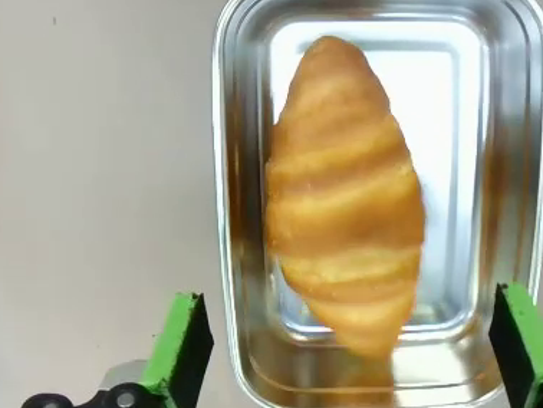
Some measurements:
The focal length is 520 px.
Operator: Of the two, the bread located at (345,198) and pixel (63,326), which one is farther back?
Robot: pixel (63,326)
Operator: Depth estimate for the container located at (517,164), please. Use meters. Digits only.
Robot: 0.201
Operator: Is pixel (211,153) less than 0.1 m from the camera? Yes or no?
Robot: no
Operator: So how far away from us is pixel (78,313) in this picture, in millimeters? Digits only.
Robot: 285
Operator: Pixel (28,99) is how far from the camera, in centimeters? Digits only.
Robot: 25.4
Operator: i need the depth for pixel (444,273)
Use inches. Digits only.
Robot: 10.0
